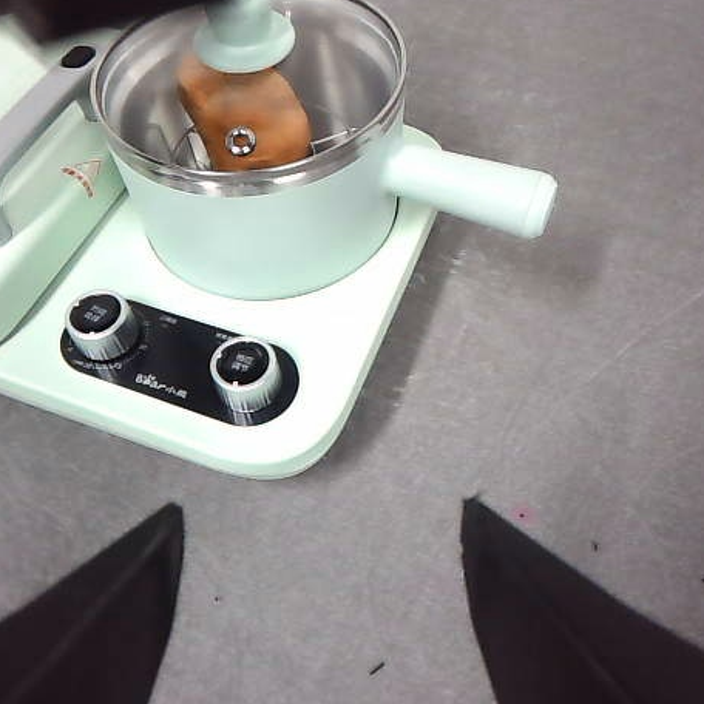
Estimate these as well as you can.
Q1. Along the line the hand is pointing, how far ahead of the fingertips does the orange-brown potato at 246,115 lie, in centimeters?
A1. 26.5

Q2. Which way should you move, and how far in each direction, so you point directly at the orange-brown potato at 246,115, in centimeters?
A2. 3.6 left; 5.9 up

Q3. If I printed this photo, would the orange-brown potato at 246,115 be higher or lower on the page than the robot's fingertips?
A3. higher

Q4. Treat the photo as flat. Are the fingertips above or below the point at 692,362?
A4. below

